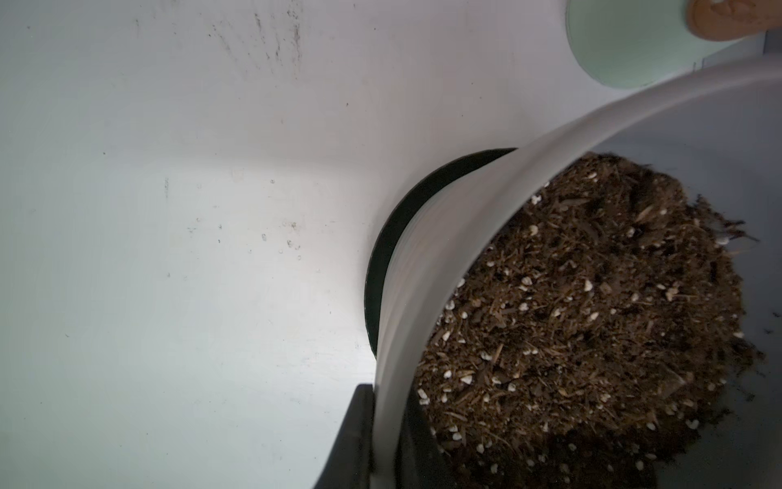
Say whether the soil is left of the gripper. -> No.
